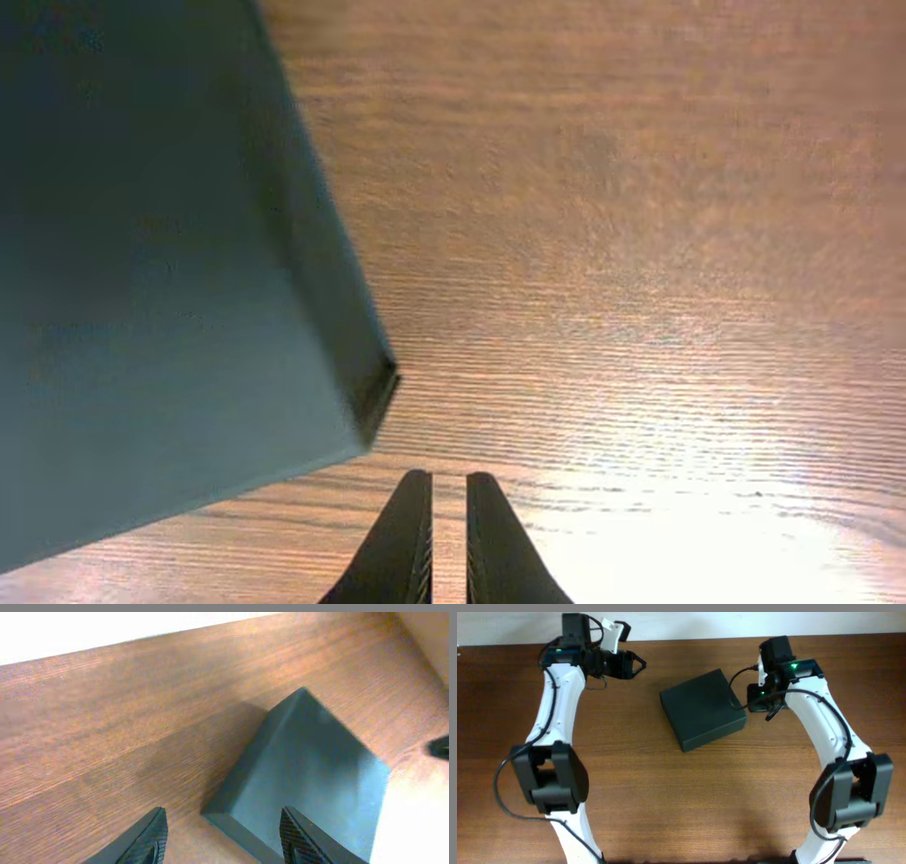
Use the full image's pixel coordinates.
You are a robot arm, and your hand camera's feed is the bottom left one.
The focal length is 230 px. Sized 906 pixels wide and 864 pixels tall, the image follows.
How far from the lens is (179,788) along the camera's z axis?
0.282m

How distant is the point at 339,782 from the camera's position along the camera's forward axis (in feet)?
0.904

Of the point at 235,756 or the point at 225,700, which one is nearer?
the point at 235,756

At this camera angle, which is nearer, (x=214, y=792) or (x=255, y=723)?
(x=214, y=792)

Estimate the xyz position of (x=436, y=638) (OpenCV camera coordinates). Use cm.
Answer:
(66.7, -31.6, 71.2)

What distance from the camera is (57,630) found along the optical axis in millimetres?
274

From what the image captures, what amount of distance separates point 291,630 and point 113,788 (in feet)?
1.480

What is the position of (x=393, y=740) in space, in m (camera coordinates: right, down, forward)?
(0.380, 0.003, 0.507)

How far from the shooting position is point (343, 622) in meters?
0.581

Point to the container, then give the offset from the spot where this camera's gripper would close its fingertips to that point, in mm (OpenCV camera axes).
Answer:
(308, 773), offset (96, 7, 165)

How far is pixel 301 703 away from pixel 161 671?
0.650ft

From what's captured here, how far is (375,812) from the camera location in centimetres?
28.6

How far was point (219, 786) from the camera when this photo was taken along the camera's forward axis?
12.01 inches

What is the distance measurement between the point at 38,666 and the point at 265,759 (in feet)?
0.922

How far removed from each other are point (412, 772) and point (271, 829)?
1.504 feet

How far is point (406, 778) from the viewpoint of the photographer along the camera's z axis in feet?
1.576

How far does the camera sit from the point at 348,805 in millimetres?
270

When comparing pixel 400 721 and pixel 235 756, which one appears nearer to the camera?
pixel 235 756
